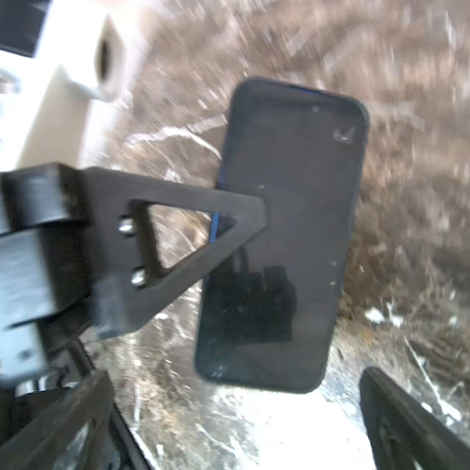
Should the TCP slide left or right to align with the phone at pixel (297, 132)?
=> Hmm, right.
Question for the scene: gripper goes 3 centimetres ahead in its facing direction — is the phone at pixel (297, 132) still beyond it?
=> yes
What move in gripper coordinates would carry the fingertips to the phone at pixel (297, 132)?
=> Move the gripper 3.3 centimetres right, 7.0 centimetres up and 7.8 centimetres forward.
